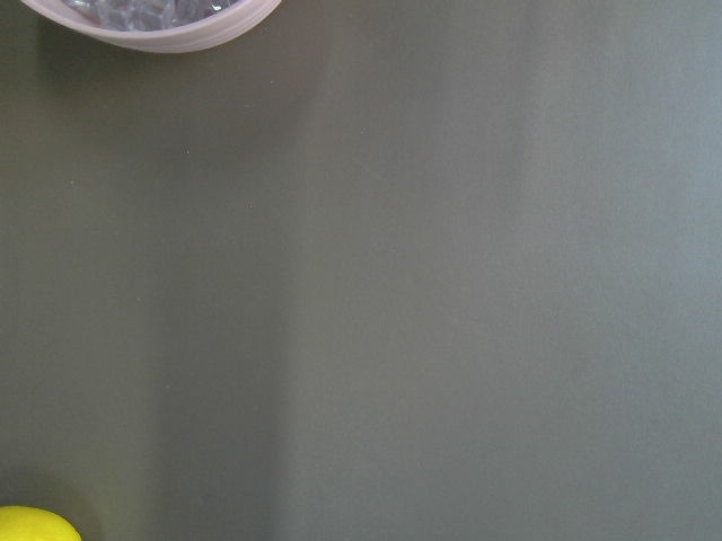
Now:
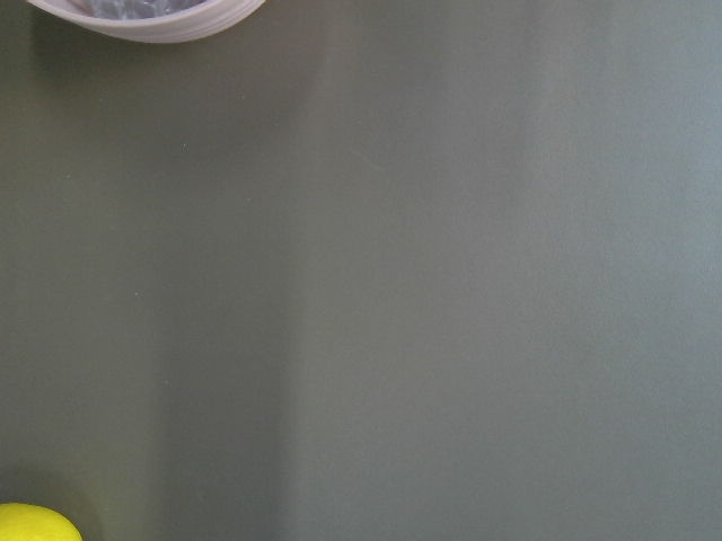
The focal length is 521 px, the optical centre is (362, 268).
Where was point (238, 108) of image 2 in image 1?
[241, 117]
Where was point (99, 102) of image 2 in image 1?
[104, 109]
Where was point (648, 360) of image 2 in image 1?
[641, 368]
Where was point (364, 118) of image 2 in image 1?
[366, 129]
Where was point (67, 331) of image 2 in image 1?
[69, 336]
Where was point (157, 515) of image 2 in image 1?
[156, 518]
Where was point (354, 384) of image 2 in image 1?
[353, 390]
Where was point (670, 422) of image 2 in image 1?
[663, 429]
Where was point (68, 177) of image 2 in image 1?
[72, 183]
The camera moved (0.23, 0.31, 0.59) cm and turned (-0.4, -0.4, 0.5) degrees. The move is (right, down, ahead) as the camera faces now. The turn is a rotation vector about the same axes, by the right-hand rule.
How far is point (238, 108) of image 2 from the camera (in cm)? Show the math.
Match in image 1: (241, 117)
Lens distortion: small
With the camera's turn undone = (241, 117) rotated by (0.4, 0.4, -0.5) degrees = (243, 114)
Shift in y = 114 - 108 = 6 px, too small to triangulate
Depth by eye: about 36.0 cm
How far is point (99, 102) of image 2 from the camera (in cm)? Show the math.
Match in image 1: (104, 109)
Lens distortion: small
With the camera's turn undone = (104, 109) rotated by (0.4, 0.4, -0.5) degrees = (107, 108)
Shift in x = 107 - 99 = 8 px, too small to triangulate
Depth by eye: about 36.1 cm
